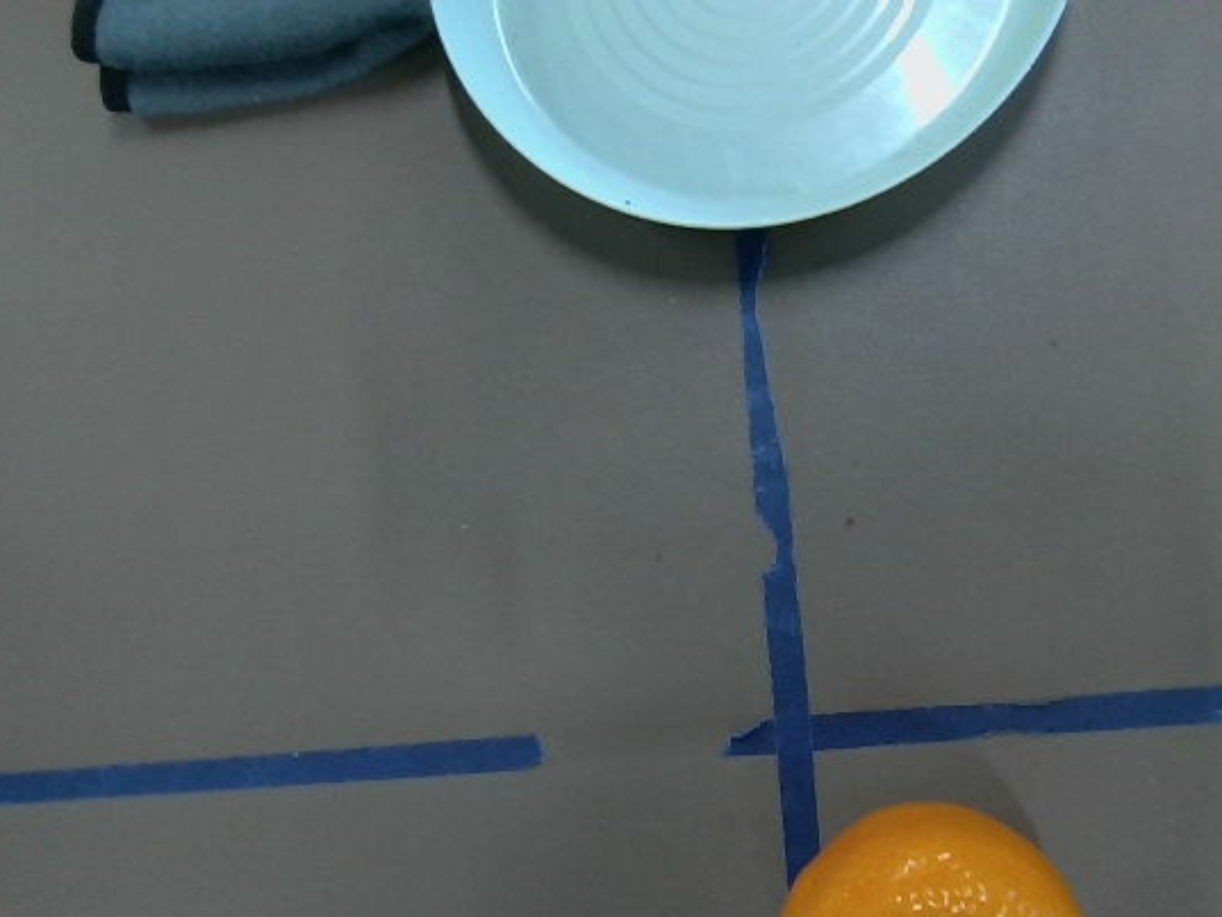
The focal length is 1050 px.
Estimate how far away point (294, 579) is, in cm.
32.1
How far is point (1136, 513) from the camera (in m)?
0.29
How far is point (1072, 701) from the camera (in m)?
0.28
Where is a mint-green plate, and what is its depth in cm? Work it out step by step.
Position in the image: (745, 103)
Edges: (483, 114), (993, 114)
Span in pixels = 993 - 483 = 510 px
Real span: about 14.4 cm
Depth = focal length * real span / span in pixels = 1050 * 14.4 / 510 = 29.6 cm
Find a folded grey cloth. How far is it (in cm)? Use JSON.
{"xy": [246, 55], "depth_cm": 32.5}
